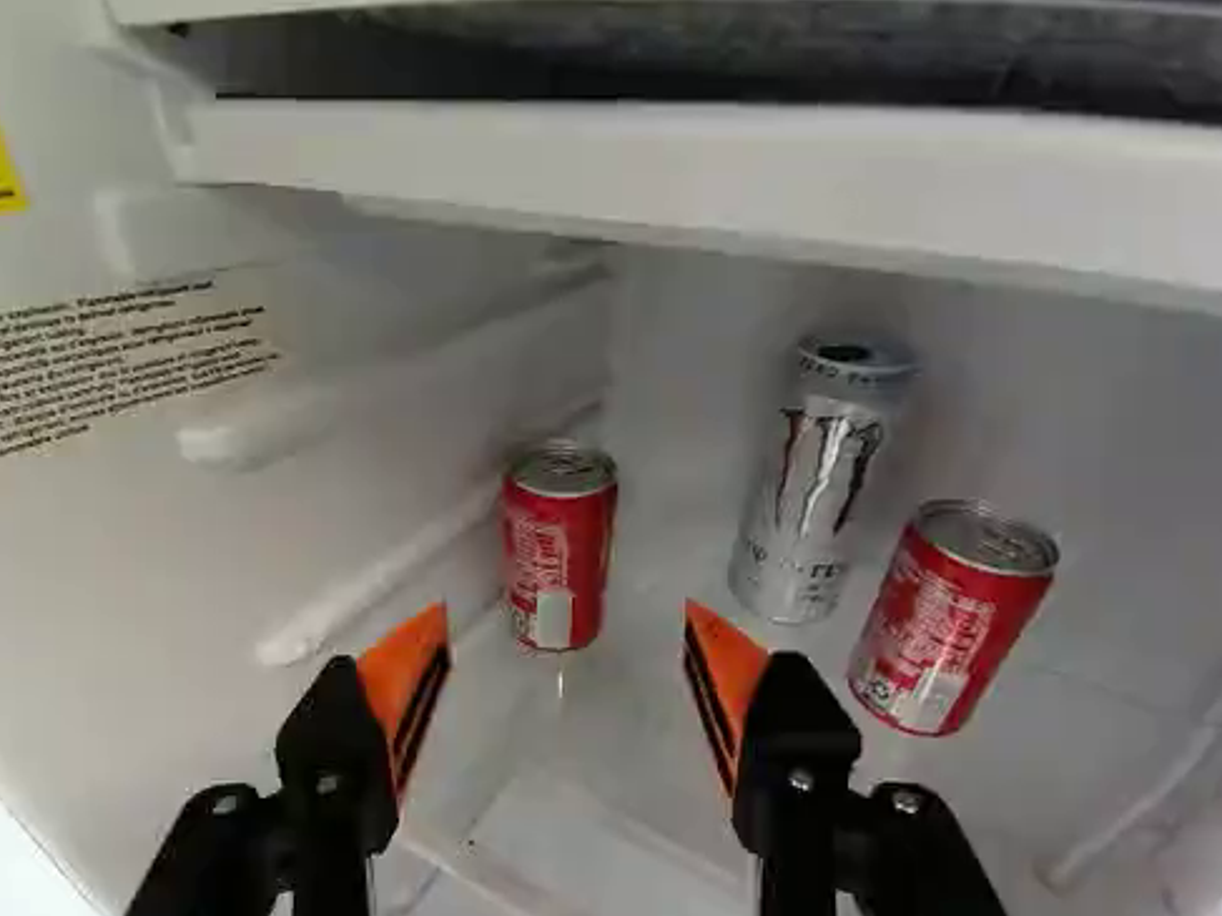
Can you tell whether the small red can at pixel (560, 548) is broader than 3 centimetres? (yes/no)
yes
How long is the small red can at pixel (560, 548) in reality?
about 11.1 centimetres
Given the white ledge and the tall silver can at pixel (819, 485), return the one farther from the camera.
the tall silver can
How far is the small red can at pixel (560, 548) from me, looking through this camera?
about 28.5 centimetres
